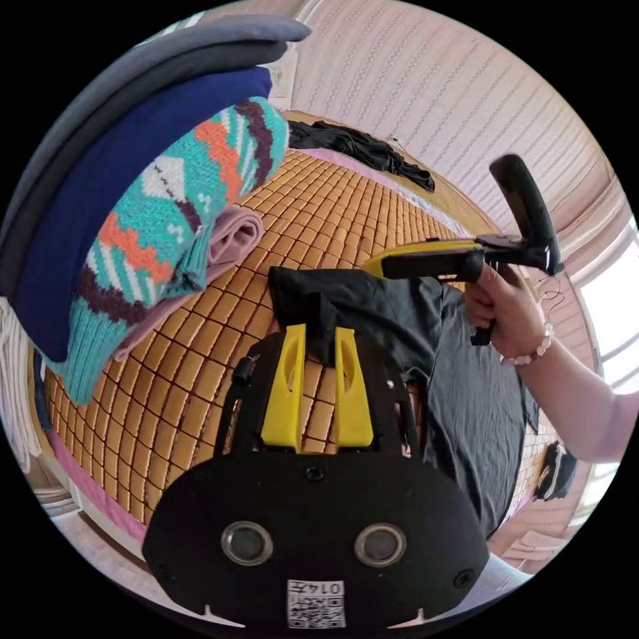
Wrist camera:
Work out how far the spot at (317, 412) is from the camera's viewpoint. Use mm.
roughly 181 mm
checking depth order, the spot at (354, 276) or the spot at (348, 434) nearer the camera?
the spot at (348, 434)
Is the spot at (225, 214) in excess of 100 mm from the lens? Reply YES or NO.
YES
